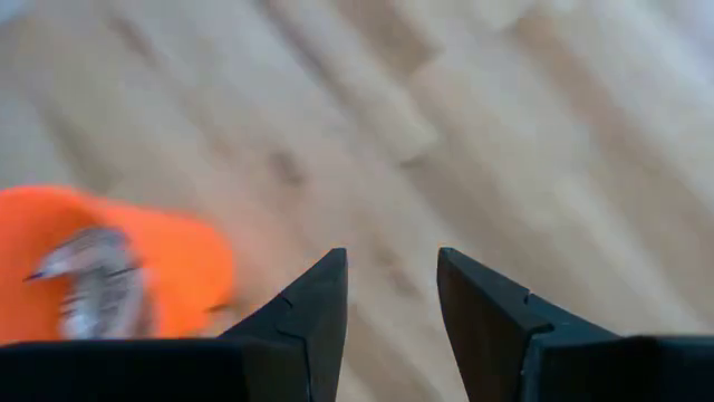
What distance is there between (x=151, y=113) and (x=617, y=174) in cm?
37.9

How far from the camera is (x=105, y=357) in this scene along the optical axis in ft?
0.11

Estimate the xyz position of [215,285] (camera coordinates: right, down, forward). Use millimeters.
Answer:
(-108, 62, 264)

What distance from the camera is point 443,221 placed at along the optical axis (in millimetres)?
285

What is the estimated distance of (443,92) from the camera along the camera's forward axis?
0.28 metres

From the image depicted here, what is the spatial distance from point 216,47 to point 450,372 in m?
0.33

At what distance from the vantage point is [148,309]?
246 mm

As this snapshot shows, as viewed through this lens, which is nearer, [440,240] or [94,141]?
[440,240]

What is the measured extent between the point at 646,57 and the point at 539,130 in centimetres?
9.4

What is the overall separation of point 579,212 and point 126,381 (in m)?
0.31

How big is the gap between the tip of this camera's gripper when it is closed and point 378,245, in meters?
0.18

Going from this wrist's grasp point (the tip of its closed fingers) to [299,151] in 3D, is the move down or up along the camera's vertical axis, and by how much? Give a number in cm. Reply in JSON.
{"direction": "up", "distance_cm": 5.9}

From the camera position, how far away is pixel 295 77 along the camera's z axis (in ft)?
0.96

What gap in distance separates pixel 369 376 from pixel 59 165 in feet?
1.06

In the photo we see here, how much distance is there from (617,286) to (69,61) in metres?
0.49

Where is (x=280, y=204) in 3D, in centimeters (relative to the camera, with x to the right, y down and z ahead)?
(-6.8, 0.3, 29.6)

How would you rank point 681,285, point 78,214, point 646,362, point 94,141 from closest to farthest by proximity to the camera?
point 646,362, point 78,214, point 681,285, point 94,141

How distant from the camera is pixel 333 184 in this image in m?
0.29

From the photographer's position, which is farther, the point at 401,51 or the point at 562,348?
the point at 401,51

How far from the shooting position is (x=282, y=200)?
0.30m

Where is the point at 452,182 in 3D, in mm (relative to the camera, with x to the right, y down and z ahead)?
(70, -15, 284)

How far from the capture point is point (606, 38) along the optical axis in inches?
10.70

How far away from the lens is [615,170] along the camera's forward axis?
0.27 metres

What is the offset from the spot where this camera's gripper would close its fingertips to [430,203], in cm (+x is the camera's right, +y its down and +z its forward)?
(4.2, -1.6, 17.6)

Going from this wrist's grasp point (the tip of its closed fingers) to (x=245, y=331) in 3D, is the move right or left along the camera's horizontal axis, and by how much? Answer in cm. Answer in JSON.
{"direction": "left", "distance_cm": 3.0}

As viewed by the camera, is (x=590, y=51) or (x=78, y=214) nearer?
(x=78, y=214)

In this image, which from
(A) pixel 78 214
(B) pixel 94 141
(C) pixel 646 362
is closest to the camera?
(C) pixel 646 362
